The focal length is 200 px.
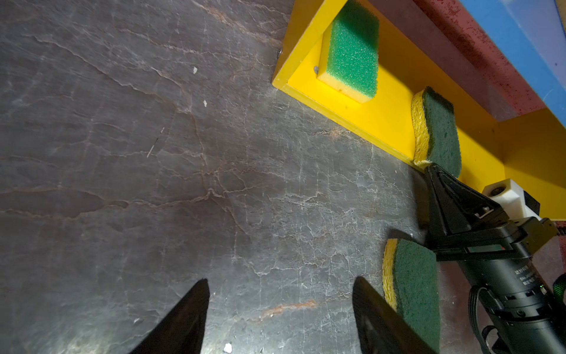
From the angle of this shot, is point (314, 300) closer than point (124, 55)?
No

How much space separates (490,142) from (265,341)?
1.697ft

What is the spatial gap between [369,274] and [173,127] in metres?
0.237

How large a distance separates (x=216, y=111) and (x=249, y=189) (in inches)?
2.78

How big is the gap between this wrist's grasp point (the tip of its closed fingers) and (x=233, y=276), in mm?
78

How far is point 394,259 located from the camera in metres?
0.220

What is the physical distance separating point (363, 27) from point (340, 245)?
240mm

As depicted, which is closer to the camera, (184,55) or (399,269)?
(184,55)

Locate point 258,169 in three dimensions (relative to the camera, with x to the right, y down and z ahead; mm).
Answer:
(-21, -5, 184)

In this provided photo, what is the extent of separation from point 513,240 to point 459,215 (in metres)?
0.042

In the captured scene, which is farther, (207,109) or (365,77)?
(365,77)

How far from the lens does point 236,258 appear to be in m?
0.162

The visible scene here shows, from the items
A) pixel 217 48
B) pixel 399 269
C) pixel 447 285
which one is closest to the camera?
pixel 217 48

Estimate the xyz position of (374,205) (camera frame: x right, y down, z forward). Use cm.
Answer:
(11.3, 3.4, 24.1)

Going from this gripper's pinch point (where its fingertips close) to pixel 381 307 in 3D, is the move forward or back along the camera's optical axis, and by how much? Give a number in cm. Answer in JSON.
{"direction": "back", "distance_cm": 2.1}

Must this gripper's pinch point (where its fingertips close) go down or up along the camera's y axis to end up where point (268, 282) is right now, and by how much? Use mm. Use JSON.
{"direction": "down", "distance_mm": 35}

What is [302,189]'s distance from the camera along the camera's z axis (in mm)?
201

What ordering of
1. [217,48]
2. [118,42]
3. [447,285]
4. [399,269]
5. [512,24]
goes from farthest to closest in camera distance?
1. [447,285]
2. [399,269]
3. [217,48]
4. [118,42]
5. [512,24]

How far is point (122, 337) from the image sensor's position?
12.4cm

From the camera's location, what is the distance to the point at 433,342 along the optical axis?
209mm

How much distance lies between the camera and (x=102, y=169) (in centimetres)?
13.5

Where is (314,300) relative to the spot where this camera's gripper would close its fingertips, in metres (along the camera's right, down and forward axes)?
(0.031, 0.058, 0.090)

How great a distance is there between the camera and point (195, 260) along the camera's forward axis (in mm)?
149

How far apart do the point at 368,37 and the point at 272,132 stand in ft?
0.553

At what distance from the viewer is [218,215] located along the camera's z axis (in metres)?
0.162

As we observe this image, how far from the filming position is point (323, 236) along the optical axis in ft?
0.661

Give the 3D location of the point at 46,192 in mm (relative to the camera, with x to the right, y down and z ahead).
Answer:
(-143, 10, 121)
